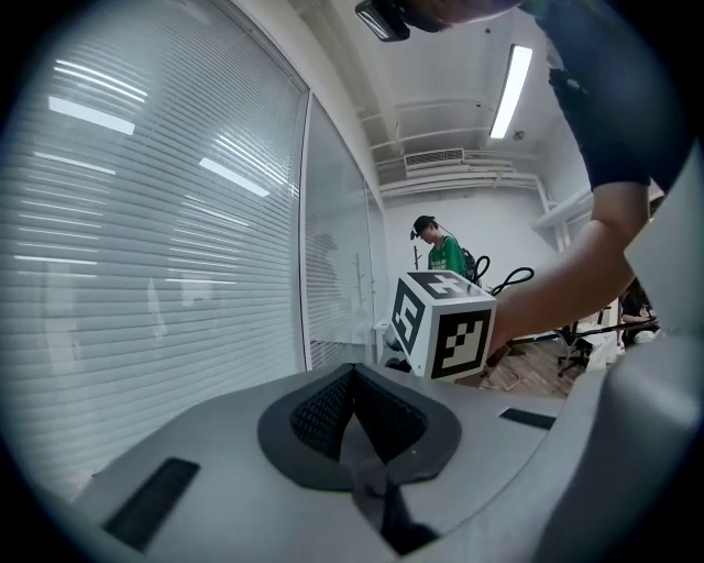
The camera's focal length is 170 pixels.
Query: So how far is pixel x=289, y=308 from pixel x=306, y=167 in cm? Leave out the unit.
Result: 63.3
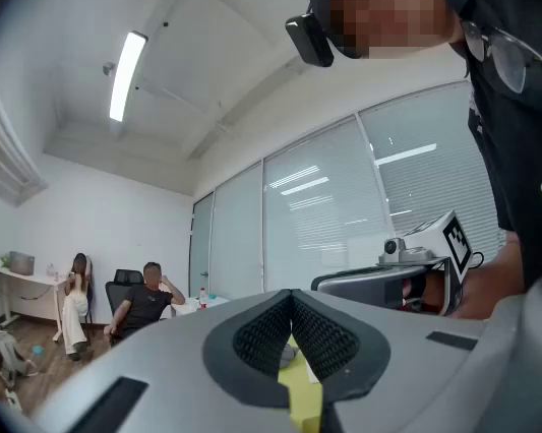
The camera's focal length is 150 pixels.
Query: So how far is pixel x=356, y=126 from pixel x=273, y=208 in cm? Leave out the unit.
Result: 103.7
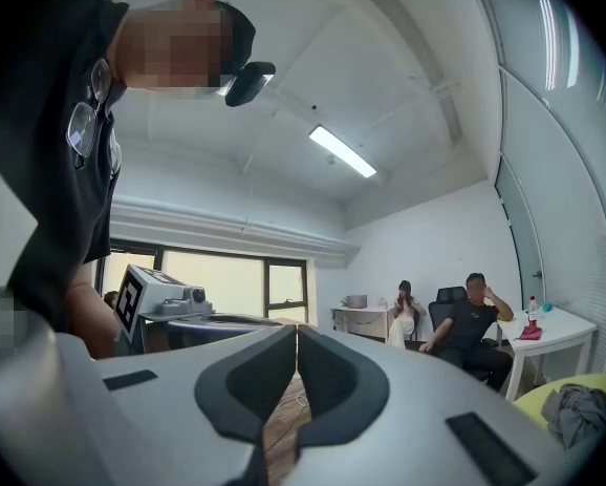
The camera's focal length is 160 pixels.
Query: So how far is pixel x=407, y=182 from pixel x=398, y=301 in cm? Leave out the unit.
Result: 231.8
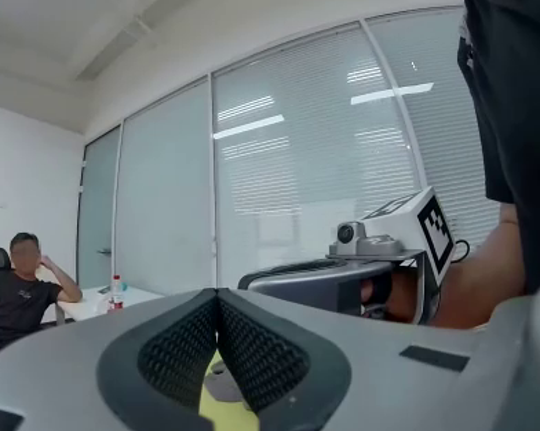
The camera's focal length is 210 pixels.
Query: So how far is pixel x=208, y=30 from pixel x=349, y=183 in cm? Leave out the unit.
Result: 164.8
